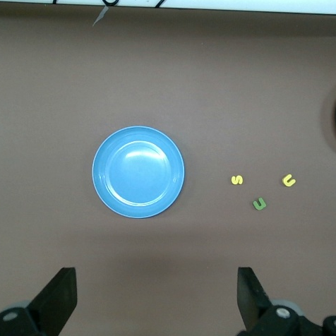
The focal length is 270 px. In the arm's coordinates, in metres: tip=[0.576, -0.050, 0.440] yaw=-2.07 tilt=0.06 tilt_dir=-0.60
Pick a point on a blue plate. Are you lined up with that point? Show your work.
Blue plate: at (138, 171)
Going straight down, the gripper lands at: (169, 193)
Error right in the picture ≈ -0.067 m
Error up in the picture ≈ 0.046 m
Picture right, in the arm's axes = (cos(yaw), sin(yaw)) = (cos(-2.07), sin(-2.07)) = (-0.479, -0.878)
Picture up, in the arm's axes = (-sin(yaw), cos(yaw)) = (0.878, -0.479)
Move = error right × picture right + error up × picture up = -0.067 × (-0.479, -0.878) + 0.046 × (0.878, -0.479) = (0.072, 0.037) m
Goal = tip + move = (0.576, -0.050) + (0.072, 0.037) = (0.648, -0.013) m
Distance to move = √(0.072² + 0.037²) = 0.081 m
Lined up (within 0.02 m)? 0.081 ≥ 0.02, so no
